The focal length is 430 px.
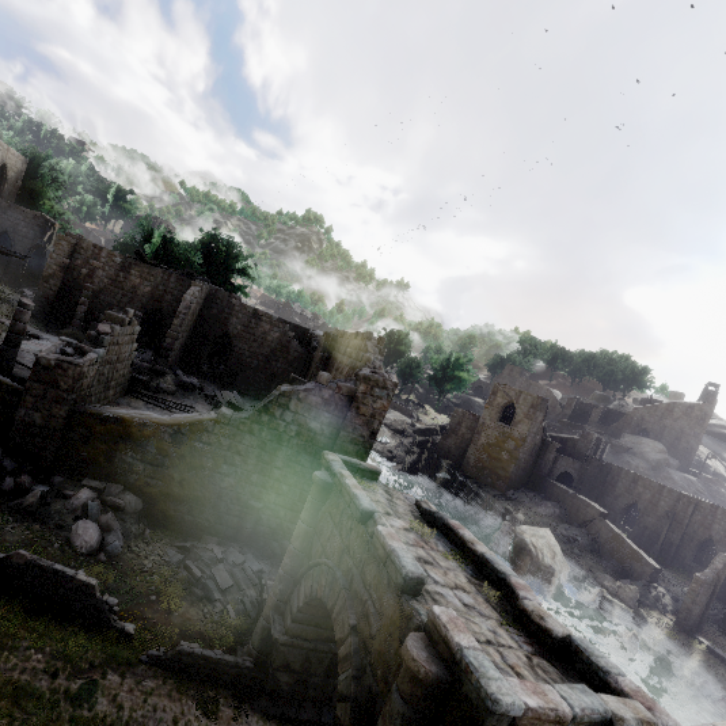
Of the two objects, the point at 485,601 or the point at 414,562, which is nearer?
the point at 414,562

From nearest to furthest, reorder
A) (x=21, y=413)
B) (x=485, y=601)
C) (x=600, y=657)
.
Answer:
(x=600, y=657) → (x=485, y=601) → (x=21, y=413)

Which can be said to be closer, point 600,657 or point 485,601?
point 600,657

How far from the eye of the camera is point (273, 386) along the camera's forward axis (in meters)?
34.0

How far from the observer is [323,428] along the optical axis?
1505 cm

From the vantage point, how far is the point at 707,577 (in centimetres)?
3007

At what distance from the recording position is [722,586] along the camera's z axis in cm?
3815

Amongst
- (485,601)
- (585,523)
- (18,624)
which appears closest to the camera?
(485,601)

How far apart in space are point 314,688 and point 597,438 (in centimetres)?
5711

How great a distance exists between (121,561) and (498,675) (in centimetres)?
1106

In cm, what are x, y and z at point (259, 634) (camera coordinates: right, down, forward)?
(-248, 650, 1004)

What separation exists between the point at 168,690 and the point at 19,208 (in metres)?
41.3

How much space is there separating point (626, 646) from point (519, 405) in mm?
25954

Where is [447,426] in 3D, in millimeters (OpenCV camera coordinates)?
(11805, 9320, 62650)

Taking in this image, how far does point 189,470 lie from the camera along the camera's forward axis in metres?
14.2

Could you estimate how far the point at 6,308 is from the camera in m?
27.5

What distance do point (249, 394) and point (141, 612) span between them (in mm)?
23930

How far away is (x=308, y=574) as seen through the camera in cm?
932

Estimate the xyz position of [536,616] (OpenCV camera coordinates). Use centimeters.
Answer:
(247, 367, 630)

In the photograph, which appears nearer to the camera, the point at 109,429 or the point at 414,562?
the point at 414,562

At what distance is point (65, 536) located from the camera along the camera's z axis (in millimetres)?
11210

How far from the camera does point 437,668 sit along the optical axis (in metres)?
4.71

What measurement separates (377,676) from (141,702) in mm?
5412
